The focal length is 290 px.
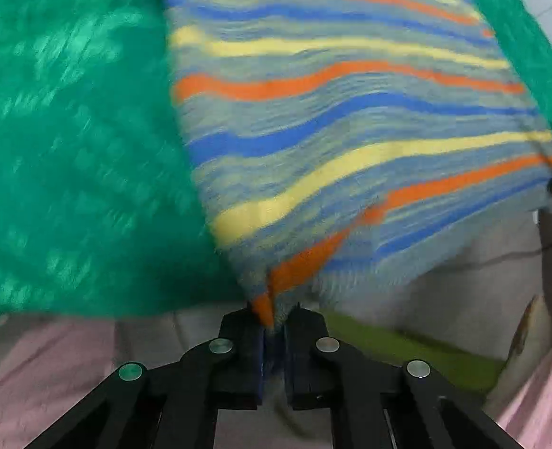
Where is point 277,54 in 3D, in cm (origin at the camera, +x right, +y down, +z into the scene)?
(0.1, -7.3, 11.1)

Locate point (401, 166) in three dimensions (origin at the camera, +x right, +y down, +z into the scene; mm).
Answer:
(56, -25, 121)

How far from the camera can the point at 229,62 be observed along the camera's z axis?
105 millimetres

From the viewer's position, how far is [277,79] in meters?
0.110

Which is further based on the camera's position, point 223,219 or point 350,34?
point 350,34

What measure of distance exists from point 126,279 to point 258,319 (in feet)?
0.173

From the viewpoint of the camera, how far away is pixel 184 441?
0.043 metres

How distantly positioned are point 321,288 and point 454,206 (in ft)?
0.275

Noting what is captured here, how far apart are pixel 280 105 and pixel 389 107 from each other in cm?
5.3

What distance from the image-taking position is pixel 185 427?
4.7cm

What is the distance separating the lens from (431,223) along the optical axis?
0.124 meters

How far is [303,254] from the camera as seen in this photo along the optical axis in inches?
4.04

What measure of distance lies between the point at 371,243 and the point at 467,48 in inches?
6.56

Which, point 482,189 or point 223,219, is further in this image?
point 482,189

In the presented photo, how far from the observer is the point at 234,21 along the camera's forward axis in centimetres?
10.9

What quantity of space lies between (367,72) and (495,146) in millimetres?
100

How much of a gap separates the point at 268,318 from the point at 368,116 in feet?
0.300

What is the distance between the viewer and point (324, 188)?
0.108 metres

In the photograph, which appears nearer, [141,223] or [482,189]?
[141,223]

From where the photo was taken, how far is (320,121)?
0.112 m

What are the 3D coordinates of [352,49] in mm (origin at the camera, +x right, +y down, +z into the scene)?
(38, -85, 121)
